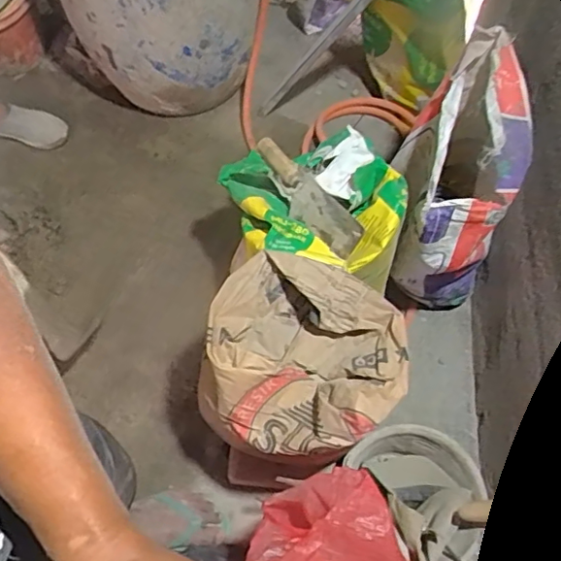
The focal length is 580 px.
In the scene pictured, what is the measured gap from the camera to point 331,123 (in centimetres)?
150.4

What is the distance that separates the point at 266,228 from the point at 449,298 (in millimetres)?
462

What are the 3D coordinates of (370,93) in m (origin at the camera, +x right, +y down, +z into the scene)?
(0.229, -0.477, 1.477)

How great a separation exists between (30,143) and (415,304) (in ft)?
3.411

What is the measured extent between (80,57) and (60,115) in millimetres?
190

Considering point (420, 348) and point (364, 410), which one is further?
point (420, 348)

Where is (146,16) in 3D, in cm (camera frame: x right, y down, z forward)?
(-27.1, -53.4, 116.8)

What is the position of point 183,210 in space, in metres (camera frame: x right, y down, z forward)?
(-0.232, -0.169, 1.389)

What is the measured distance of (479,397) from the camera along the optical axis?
1.155 metres

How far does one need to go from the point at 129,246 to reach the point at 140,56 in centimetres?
42.7

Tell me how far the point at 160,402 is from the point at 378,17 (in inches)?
37.06

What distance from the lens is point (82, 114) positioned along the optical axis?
1575mm

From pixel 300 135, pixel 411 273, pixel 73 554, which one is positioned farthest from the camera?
pixel 300 135

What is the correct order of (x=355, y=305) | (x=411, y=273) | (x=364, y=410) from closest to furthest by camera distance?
(x=364, y=410) < (x=355, y=305) < (x=411, y=273)

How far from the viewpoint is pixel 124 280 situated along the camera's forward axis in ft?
4.466

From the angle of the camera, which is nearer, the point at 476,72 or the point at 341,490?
the point at 341,490

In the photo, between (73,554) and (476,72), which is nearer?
(73,554)

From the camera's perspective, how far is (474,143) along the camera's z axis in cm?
111.0

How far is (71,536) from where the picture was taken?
31.0 cm

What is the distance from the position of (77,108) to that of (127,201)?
0.383 meters

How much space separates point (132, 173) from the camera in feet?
4.764

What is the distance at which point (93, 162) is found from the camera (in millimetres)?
1477

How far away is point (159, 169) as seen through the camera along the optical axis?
1.440 meters
